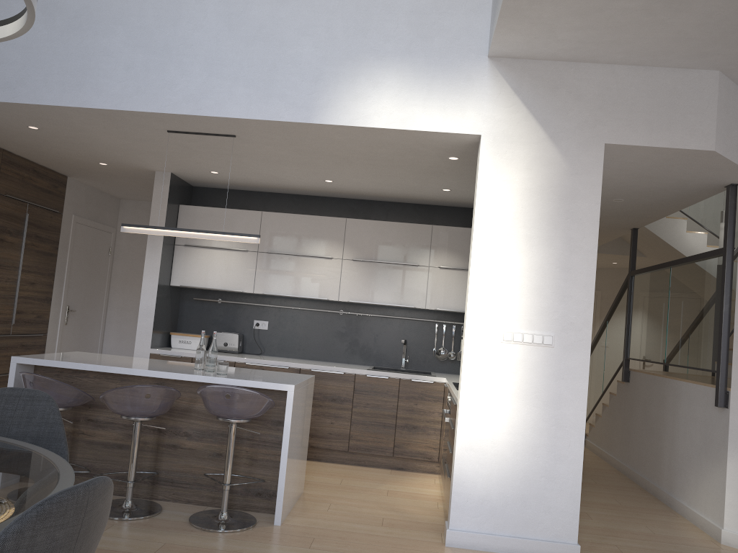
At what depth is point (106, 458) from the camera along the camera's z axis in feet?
13.7

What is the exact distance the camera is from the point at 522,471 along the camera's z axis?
380cm

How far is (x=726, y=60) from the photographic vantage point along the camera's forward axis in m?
3.76

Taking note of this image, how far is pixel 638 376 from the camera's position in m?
6.24

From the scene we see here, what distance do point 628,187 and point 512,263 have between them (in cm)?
166

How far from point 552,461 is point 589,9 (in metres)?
2.53

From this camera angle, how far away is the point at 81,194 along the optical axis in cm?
697

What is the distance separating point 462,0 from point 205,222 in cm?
330

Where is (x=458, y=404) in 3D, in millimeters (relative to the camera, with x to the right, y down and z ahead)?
(550, 790, 3946)

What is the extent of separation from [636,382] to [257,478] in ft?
13.2

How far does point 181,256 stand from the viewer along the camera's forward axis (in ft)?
20.3

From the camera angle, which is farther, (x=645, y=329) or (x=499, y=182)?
(x=645, y=329)

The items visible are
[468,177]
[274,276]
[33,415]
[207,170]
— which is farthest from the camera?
[274,276]

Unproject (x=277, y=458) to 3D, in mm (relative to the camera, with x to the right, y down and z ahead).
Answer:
(-591, 1170, 4108)

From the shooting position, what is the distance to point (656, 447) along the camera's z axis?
222 inches

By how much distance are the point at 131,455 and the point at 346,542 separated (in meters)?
1.41

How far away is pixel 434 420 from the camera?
18.5ft

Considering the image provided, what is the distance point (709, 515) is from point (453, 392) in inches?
81.1

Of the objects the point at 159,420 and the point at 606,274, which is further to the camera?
the point at 606,274

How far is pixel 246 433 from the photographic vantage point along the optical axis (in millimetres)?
4136

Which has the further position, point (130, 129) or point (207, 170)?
point (207, 170)

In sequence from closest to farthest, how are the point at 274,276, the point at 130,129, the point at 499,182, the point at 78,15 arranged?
the point at 499,182, the point at 78,15, the point at 130,129, the point at 274,276

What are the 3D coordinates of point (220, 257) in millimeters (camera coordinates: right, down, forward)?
(-1429, -184, 6166)
